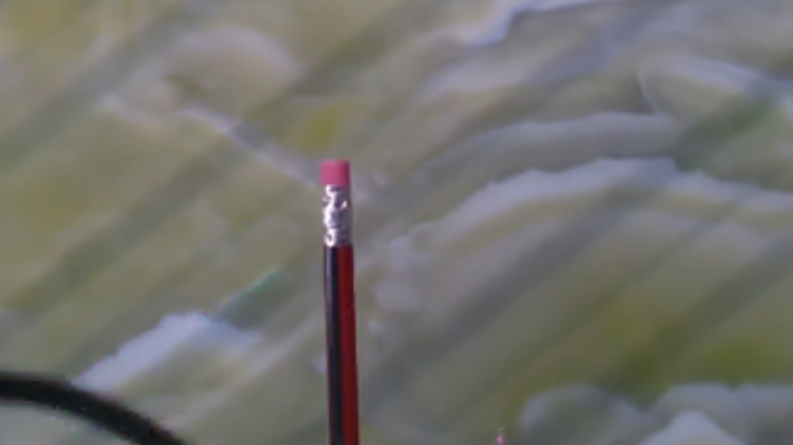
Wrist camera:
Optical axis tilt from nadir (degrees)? 2
